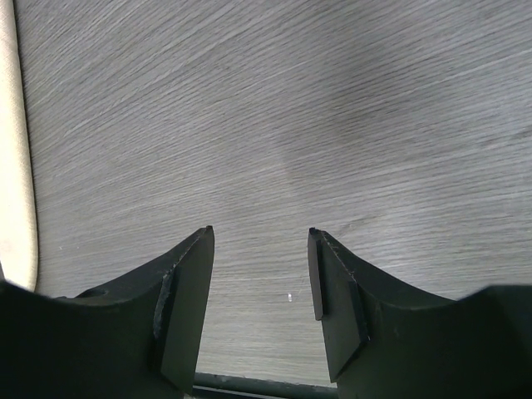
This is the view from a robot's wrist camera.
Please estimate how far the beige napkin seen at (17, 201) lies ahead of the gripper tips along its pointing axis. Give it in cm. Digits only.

15.1

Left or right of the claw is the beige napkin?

left

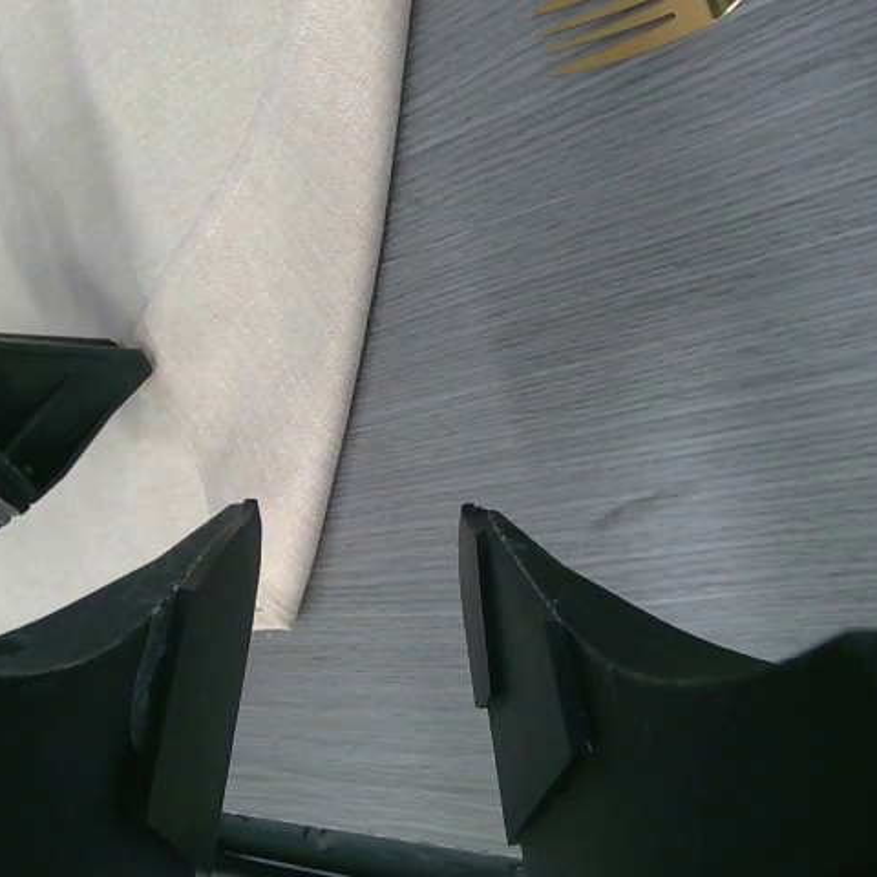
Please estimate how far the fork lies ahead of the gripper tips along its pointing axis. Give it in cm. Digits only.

13.1

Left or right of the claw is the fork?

right

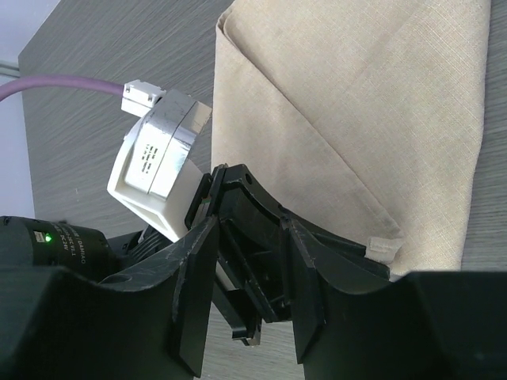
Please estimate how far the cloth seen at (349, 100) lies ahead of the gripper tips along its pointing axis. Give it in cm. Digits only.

13.6

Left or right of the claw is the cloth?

right

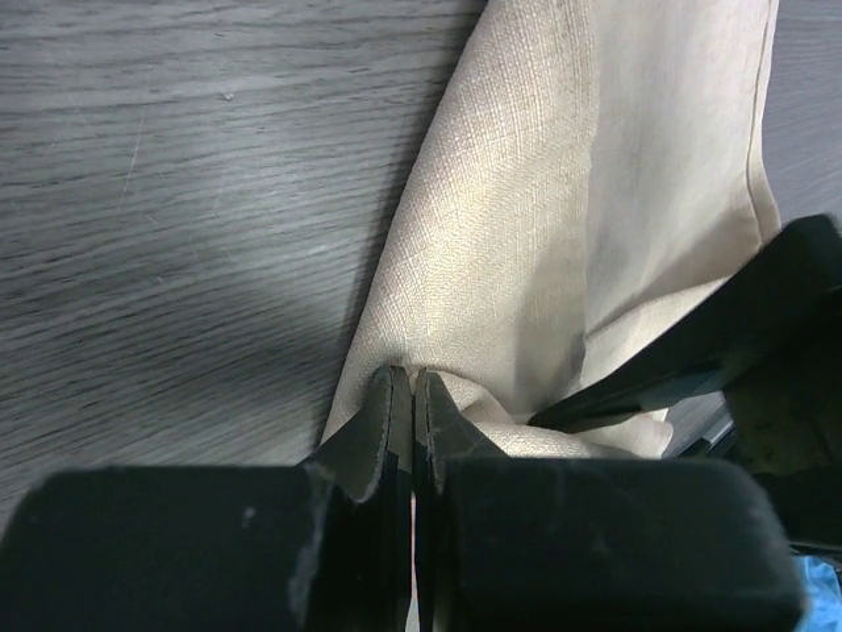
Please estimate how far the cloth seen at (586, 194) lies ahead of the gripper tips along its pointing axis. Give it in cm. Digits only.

5.7

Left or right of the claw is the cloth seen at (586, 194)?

right

